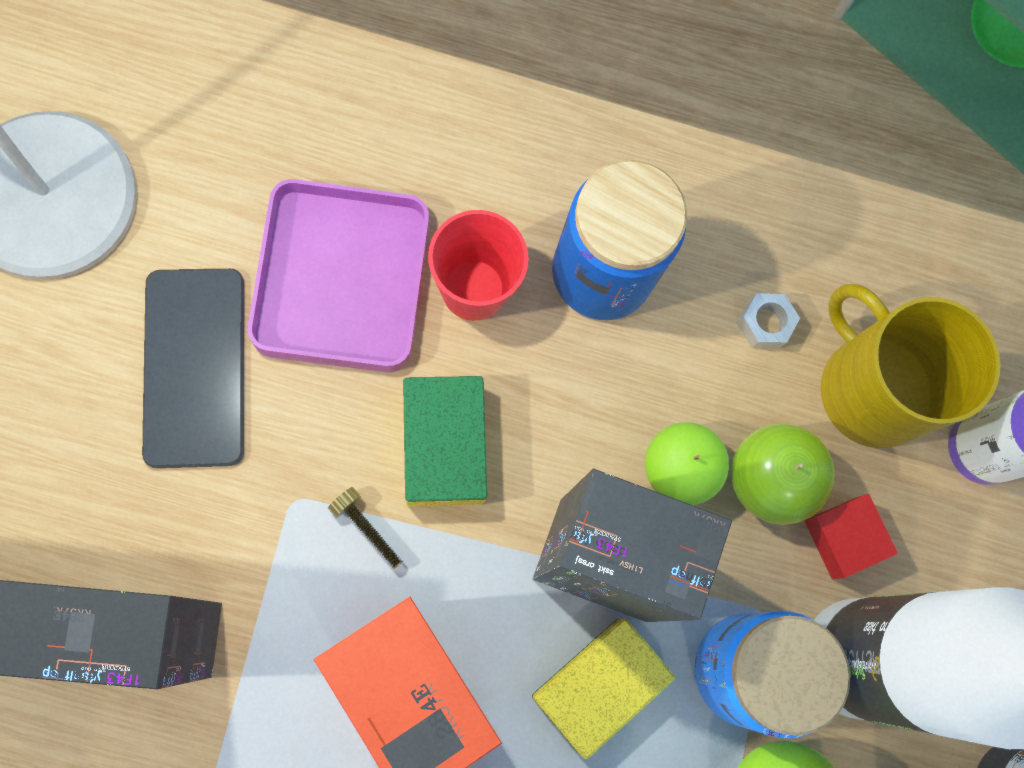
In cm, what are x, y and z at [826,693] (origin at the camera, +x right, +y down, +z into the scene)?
(20.3, 20.0, 77.1)

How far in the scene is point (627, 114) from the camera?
3.175ft

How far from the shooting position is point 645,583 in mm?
712

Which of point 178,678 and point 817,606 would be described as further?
point 817,606

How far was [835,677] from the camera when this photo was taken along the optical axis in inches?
30.44

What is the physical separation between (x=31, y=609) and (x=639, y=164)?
47.3cm

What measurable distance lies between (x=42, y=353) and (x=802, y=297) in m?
0.586

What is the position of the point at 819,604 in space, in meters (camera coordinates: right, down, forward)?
(0.231, 0.166, 0.898)

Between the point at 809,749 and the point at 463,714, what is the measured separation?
0.282 metres

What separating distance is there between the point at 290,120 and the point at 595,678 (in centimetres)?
48.9

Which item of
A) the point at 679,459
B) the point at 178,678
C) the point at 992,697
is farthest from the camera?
the point at 679,459

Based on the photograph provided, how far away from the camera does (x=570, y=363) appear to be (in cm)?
92.2

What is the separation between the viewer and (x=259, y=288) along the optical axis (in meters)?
0.897

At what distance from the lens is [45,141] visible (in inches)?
35.80

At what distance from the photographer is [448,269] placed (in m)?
0.916

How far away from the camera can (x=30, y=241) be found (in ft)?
2.929
